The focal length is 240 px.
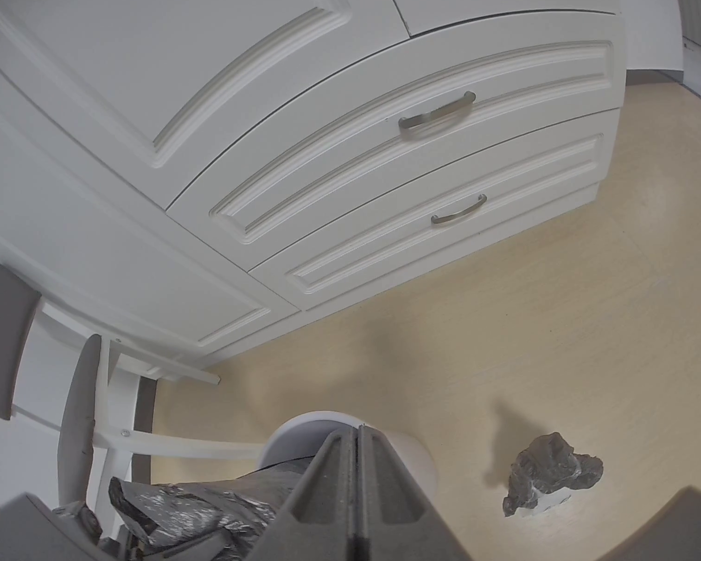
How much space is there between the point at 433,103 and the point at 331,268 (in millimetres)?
331

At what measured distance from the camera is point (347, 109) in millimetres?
262

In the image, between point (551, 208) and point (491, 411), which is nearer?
point (491, 411)

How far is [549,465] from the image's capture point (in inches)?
6.87

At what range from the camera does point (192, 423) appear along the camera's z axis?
0.676 m

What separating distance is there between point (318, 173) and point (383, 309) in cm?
35.4

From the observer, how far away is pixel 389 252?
47.5 cm

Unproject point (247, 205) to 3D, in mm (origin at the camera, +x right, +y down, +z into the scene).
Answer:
(-152, -113, 338)

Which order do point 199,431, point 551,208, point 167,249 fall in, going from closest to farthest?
1. point 167,249
2. point 551,208
3. point 199,431

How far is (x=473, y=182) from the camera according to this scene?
37.1cm

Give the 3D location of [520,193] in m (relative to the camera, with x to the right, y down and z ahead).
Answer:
(0.327, -0.176, 0.397)

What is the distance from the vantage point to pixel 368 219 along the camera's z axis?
15.82 inches

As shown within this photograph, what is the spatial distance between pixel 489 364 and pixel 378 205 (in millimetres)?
352

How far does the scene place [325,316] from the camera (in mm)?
636

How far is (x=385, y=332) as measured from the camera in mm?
536

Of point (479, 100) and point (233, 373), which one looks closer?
point (479, 100)

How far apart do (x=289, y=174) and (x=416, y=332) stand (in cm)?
39.1

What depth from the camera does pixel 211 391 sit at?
710mm

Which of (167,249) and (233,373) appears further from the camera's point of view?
(233,373)

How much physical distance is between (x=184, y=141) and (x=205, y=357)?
0.684m

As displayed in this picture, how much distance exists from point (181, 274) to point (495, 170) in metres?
0.596

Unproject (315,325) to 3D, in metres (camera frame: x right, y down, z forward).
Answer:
(-0.097, 0.122, 0.642)

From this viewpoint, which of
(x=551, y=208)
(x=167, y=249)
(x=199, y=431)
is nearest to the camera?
(x=167, y=249)
